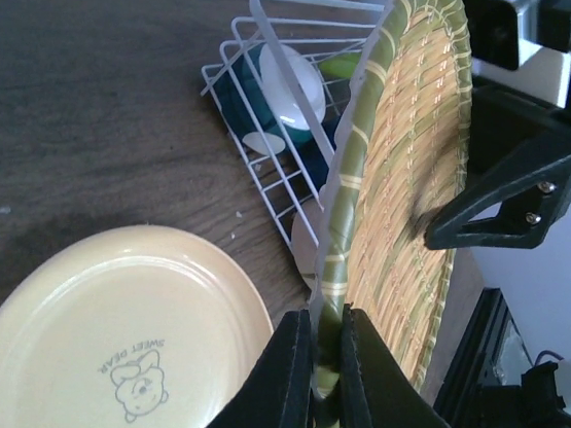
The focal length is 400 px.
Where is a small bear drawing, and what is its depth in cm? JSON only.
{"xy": [138, 380], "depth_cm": 26.2}
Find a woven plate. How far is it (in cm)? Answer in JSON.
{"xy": [398, 168], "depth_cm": 17.5}
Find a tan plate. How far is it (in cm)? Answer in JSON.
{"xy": [138, 330], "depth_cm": 27.2}
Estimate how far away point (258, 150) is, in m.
0.401
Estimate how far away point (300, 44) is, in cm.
57.5
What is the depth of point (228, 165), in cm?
39.3
